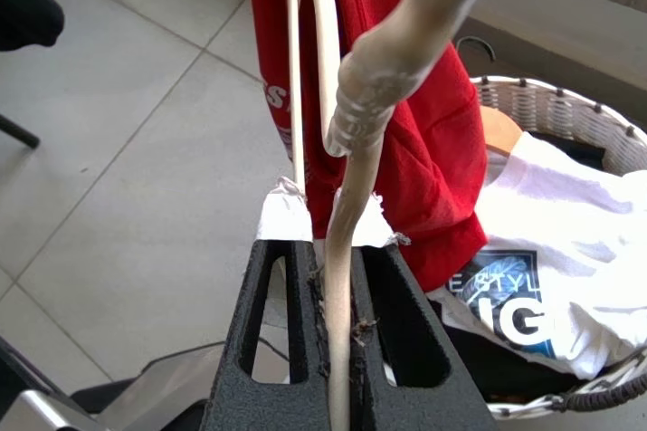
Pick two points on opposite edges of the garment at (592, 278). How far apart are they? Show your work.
Physical span ~ 19.1 cm
Endpoints: (571, 372), (616, 176)
Span in pixels = sqrt((616 - 571)**2 + (372 - 176)**2) = 201 px
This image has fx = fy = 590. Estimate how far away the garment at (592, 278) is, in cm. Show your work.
Depth = focal length * physical span / span in pixels = 590 * 19.1 / 201 = 56.1 cm
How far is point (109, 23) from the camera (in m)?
1.349
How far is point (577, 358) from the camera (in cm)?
52.0
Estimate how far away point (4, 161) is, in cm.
130.0
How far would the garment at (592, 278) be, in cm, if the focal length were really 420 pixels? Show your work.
Depth = focal length * physical span / span in pixels = 420 * 19.1 / 201 = 39.9 cm
